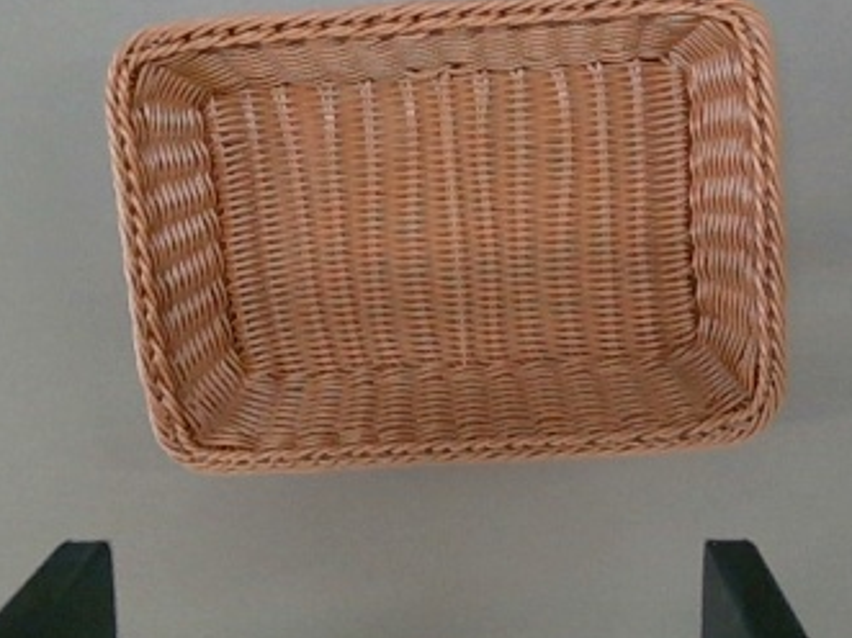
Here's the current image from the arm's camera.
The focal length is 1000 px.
Give your best guess for how wide the basket is.
Answer: Somewhere near 9.5 inches.
Where along the depth axis is the basket, counting from the camera?
Answer: I'd estimate 22.8 inches.
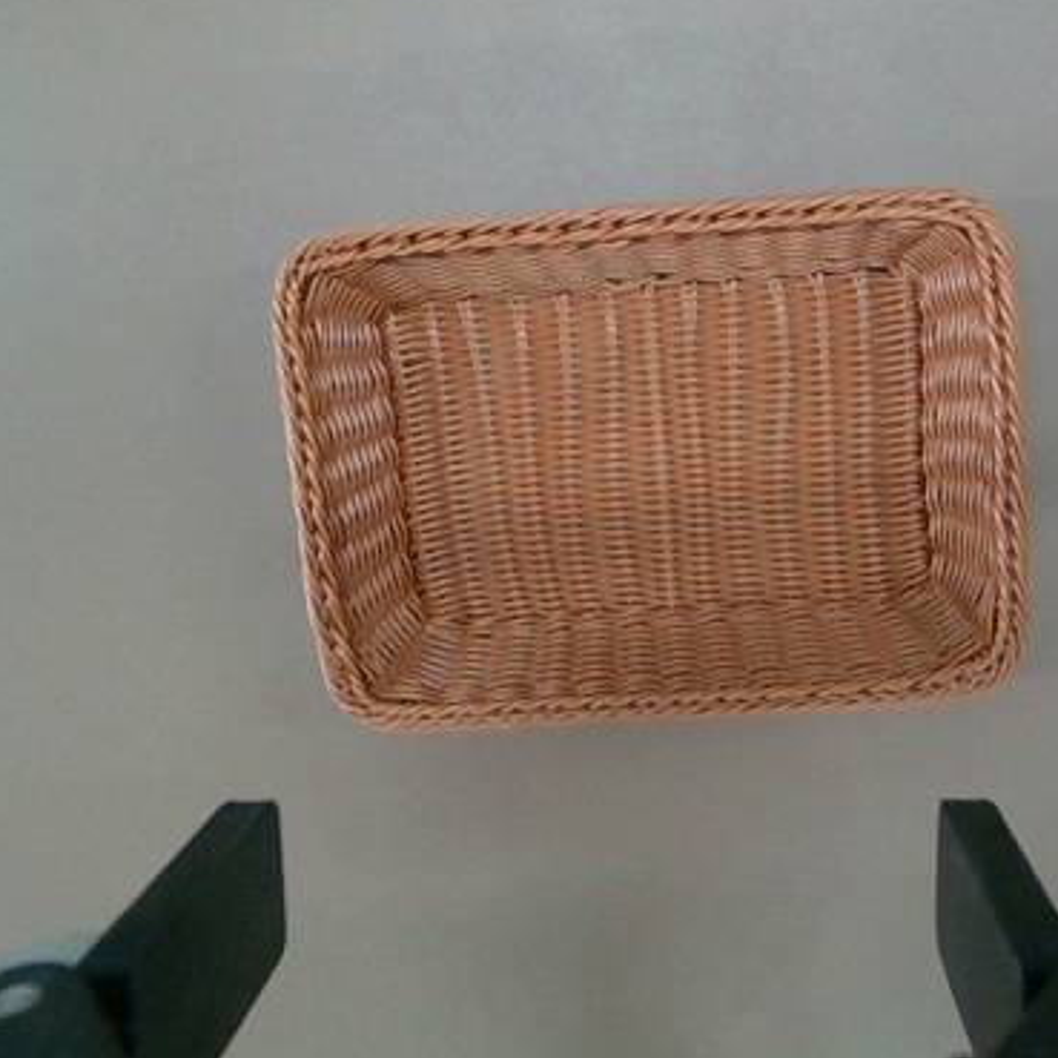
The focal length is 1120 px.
Where along the depth axis is the basket, counting from the camera?
Answer: I'd estimate 22.9 inches.
